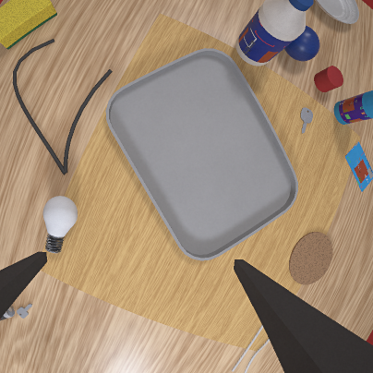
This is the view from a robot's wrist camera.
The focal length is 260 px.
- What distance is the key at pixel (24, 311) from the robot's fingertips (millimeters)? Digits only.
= 372
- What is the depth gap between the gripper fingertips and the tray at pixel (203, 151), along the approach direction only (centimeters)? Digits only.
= 26
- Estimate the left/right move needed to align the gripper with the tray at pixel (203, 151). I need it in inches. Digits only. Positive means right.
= +3
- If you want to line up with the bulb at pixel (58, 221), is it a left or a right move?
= left
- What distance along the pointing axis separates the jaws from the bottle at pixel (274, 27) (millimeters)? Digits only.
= 166
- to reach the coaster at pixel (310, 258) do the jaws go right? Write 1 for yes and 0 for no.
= 1
